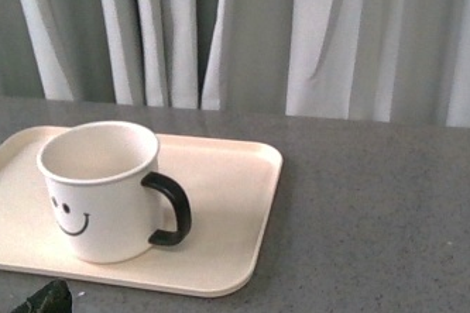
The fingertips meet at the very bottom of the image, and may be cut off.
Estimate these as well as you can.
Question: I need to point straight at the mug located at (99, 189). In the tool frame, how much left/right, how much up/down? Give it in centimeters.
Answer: left 12.8 cm, then down 15.1 cm

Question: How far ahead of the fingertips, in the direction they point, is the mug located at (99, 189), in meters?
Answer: 0.281 m

